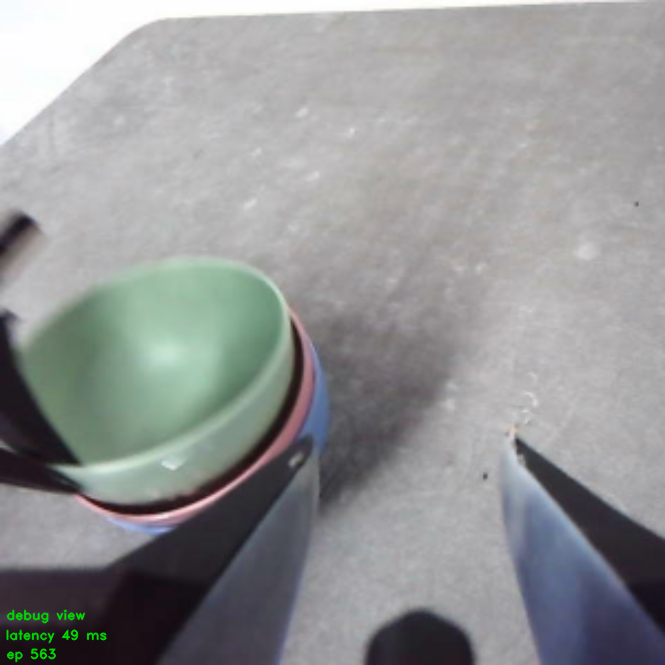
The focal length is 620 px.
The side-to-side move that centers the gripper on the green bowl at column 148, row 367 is 16 centimeters left.
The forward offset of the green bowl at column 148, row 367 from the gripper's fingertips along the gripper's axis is 23 centimeters.
